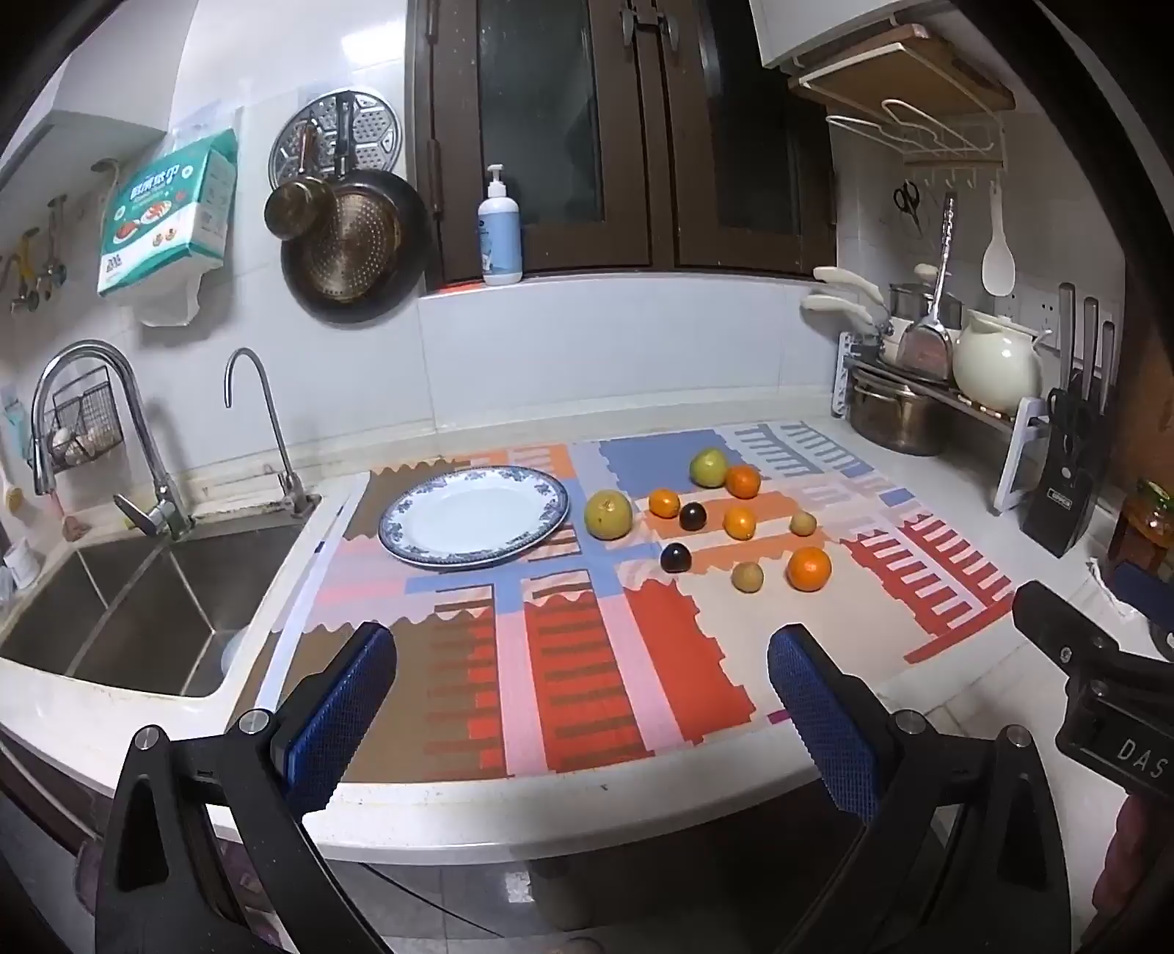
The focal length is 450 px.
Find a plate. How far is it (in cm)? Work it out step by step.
Position in the image: (478, 514)
Opposite edges: (379, 533), (568, 502)
Apparent span = √((568 - 379)² + (533 - 502)²) = 192 px
Real span ≈ 21.4 cm
Depth = focal length × real span / apparent span = 450 × 21.4 / 192 = 50.2 cm
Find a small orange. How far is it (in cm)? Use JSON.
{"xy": [808, 568], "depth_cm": 34.6}
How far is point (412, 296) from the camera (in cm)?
56.0
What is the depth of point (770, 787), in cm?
21.4
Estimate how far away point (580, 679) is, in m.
0.298
